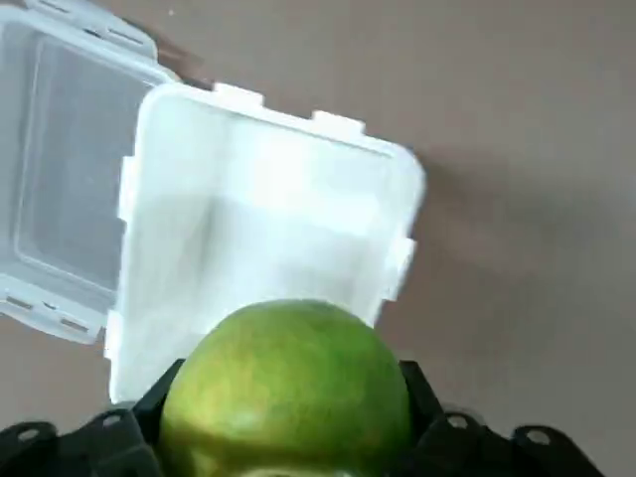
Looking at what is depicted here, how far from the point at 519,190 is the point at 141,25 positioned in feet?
0.998

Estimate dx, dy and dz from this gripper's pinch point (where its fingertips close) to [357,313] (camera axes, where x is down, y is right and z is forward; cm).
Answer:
(-0.7, 3.2, 8.7)

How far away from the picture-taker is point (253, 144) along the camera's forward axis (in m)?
0.294

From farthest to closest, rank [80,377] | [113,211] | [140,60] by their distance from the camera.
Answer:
1. [80,377]
2. [113,211]
3. [140,60]

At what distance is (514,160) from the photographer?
0.911 ft

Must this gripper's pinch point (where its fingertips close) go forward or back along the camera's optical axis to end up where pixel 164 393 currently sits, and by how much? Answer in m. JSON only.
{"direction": "back", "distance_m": 0.039}

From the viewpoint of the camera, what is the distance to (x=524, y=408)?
1.089 ft

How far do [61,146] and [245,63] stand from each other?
0.565 feet

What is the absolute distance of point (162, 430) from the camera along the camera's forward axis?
0.110m

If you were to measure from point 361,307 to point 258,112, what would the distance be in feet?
0.407

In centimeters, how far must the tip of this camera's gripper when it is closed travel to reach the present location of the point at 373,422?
5.9

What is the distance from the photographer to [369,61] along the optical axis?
0.271 m

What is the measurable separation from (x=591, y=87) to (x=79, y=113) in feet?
1.249

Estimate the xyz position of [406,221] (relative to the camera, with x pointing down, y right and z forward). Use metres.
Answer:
(-0.012, 0.045, 0.198)

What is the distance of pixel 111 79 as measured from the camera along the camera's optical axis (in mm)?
296

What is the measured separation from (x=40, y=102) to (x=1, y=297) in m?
0.169

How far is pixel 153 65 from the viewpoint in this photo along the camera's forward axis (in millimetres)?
273

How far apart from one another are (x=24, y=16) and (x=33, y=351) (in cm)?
29.9

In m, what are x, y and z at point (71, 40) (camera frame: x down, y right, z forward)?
(-0.147, -0.180, 0.276)

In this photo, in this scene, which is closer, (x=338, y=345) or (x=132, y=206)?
(x=338, y=345)

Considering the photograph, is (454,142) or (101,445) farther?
(454,142)

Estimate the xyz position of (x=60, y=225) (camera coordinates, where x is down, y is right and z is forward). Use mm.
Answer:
(-17, -229, 337)

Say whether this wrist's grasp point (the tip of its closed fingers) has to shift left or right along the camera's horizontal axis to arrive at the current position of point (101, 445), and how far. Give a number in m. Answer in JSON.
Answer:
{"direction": "left", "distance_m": 0.043}

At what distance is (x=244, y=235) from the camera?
316mm

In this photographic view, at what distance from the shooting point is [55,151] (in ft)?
1.045

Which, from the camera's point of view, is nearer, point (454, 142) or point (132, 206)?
point (132, 206)

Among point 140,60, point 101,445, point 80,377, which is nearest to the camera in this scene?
point 101,445
